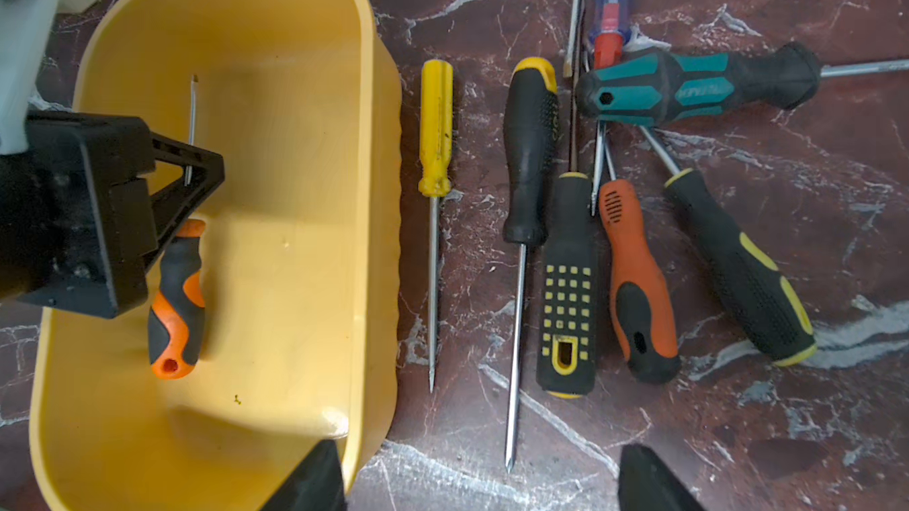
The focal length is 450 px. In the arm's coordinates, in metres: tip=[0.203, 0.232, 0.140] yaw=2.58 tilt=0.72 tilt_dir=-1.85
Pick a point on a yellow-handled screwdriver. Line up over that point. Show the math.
Yellow-handled screwdriver: pixel (437, 71)
Going straight down, the gripper lands at: (538, 393)
Gap right in the picture: about -0.050 m
Gap up in the picture: about 0.148 m
Picture right, in the arm's axes = (cos(yaw), sin(yaw)) = (cos(2.58), sin(2.58)) = (-0.846, 0.533)
Picture up, in the arm's axes = (-sin(yaw), cos(yaw)) = (-0.533, -0.846)
Move = gap right * picture right + gap up * picture up = -0.050 * (-0.846, 0.533) + 0.148 * (-0.533, -0.846) = (-0.037, -0.152) m
Target = tip + move = (0.203, 0.232) + (-0.037, -0.152) = (0.166, 0.080) m
Distance to move = sqrt((-0.037)^2 + (-0.152)^2) = 0.156 m
Lined up already (within 0.02 m)? 0.156 >= 0.02, so no
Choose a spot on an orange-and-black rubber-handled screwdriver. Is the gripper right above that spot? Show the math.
Orange-and-black rubber-handled screwdriver: pixel (639, 287)
Going straight down, the gripper lands at: (538, 393)
Gap right in the picture: about 0.044 m
Gap up in the picture: about 0.043 m
Picture right, in the arm's axes = (cos(yaw), sin(yaw)) = (cos(2.58), sin(2.58)) = (-0.846, 0.533)
Picture up, in the arm's axes = (-sin(yaw), cos(yaw)) = (-0.533, -0.846)
Move = gap right * picture right + gap up * picture up = 0.044 * (-0.846, 0.533) + 0.043 * (-0.533, -0.846) = (-0.060, -0.013) m
Target = tip + move = (0.203, 0.232) + (-0.060, -0.013) = (0.143, 0.219) m
Distance to move = sqrt((-0.060)^2 + (-0.013)^2) = 0.061 m
Lined up (within 0.02 m)? 0.061 >= 0.02, so no
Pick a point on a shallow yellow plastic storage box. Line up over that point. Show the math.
Shallow yellow plastic storage box: pixel (160, 460)
Going straight down, the gripper lands at: (538, 393)
Gap right in the picture: about -0.188 m
Gap up in the picture: about -0.037 m
Picture right, in the arm's axes = (cos(yaw), sin(yaw)) = (cos(2.58), sin(2.58)) = (-0.846, 0.533)
Picture up, in the arm's axes = (-sin(yaw), cos(yaw)) = (-0.533, -0.846)
Move = gap right * picture right + gap up * picture up = -0.188 * (-0.846, 0.533) + (-0.037) * (-0.533, -0.846) = (0.179, -0.069) m
Target = tip + move = (0.203, 0.232) + (0.179, -0.069) = (0.382, 0.163) m
Distance to move = sqrt(0.179^2 + (-0.069)^2) = 0.192 m
Lined up already (within 0.02 m)? 0.192 >= 0.02, so no
